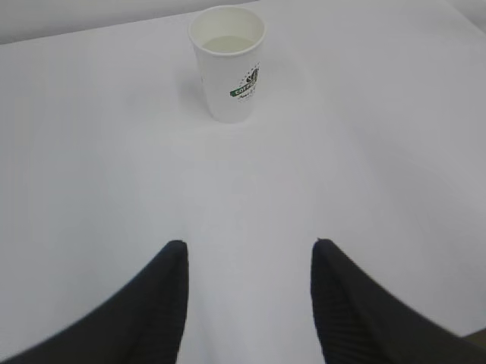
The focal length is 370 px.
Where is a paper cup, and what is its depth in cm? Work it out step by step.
Location: (226, 34)
Opposite edges: (197, 58), (259, 69)
Apparent size = √((259 - 197)² + (69 - 58)²) = 63 px
Physical size ≈ 7.2 cm
Depth = focal length × physical size / apparent size = 370 × 7.2 / 63 = 42.3 cm
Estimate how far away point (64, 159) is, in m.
0.454
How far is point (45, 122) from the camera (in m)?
0.492
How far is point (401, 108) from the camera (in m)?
0.488
